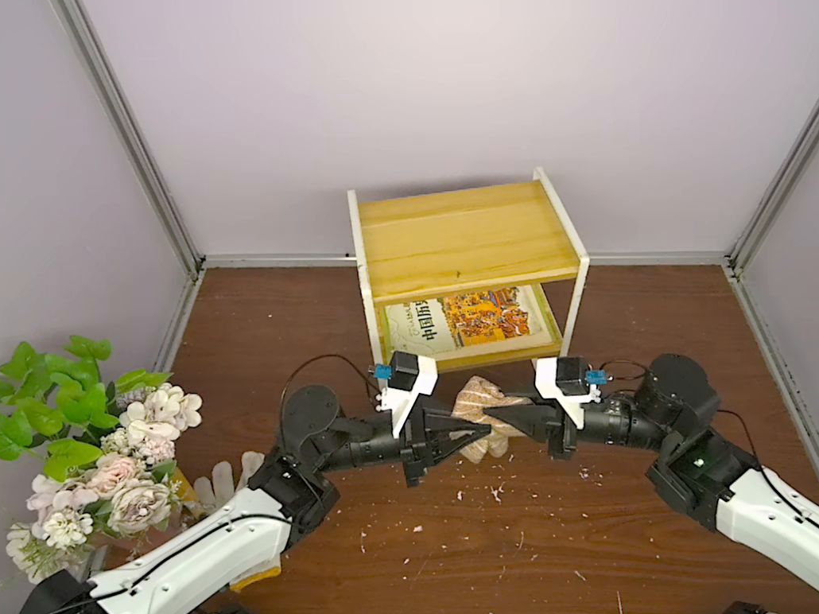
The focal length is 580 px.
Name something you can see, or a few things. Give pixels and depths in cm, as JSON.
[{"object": "artificial flower bouquet", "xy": [108, 432], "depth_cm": 66.1}]
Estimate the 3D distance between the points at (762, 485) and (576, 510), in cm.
39.4
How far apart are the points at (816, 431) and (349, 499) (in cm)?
83.1
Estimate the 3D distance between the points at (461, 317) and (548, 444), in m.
0.33
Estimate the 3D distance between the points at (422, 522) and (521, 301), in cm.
37.9
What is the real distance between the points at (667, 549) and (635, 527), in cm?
5.2
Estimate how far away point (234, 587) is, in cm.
82.0
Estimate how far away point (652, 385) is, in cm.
55.3
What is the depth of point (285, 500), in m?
0.59
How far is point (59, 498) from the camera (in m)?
0.59
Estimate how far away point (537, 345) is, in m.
0.89
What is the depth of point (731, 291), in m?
1.19
